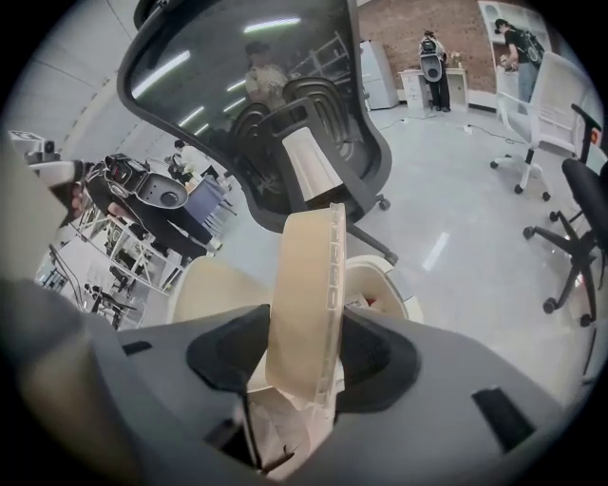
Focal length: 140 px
Prompt: Is the cream trash bin seen at 380,280 further away from the camera than the point at 427,262?
Response: Nope.

Prompt: Check whether the distance from the camera to the point at 253,201 exceeds 80 cm.
Response: Nope.

Prompt: I need to know which of the point at 415,176 and the point at 360,164 is farther from the camera.
Response: The point at 415,176.

Prompt: Q: distance between the cream trash bin seen at 380,280 and the point at 305,181? Use centimetres.
Response: 28.0 cm.

Prompt: Find the distance between the point at 305,181 and the camera. Use centimetres.
Response: 32.5 cm.

